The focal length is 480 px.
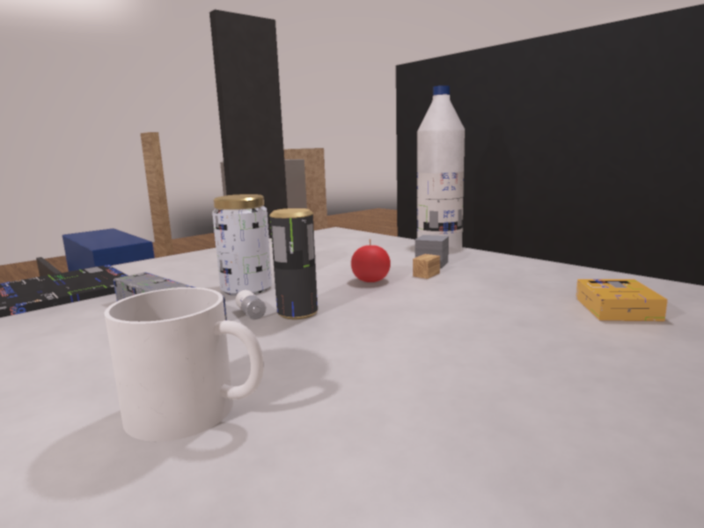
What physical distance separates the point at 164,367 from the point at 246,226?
0.36 meters

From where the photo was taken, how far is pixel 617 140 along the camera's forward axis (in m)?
0.96

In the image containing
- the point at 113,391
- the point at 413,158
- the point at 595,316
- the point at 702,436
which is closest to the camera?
the point at 702,436

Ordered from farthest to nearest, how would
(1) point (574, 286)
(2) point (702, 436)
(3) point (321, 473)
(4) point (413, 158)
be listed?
(4) point (413, 158) > (1) point (574, 286) > (2) point (702, 436) > (3) point (321, 473)

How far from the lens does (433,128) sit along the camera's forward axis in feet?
2.87

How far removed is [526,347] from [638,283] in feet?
0.72

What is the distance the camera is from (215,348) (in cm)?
36.8

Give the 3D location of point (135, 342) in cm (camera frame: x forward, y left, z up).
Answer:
(33.8, 15.3, -5.6)

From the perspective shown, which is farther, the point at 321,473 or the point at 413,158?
the point at 413,158

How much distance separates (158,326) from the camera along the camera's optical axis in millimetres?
336

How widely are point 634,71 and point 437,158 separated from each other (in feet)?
1.37

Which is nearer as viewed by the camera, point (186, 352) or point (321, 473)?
point (321, 473)

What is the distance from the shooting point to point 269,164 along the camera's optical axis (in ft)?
8.02

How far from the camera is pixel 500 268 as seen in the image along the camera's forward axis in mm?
806

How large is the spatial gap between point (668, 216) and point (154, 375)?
0.95 metres

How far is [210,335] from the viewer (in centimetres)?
36.2

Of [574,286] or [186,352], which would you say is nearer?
[186,352]

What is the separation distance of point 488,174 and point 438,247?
0.46 meters

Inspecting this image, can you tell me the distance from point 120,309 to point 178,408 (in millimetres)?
96

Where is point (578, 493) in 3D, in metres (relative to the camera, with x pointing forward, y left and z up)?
(0.290, -0.138, -0.139)

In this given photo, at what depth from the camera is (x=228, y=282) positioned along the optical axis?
2.290 ft

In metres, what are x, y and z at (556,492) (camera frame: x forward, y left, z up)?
(0.292, -0.125, -0.139)

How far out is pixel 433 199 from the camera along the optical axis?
90.2cm
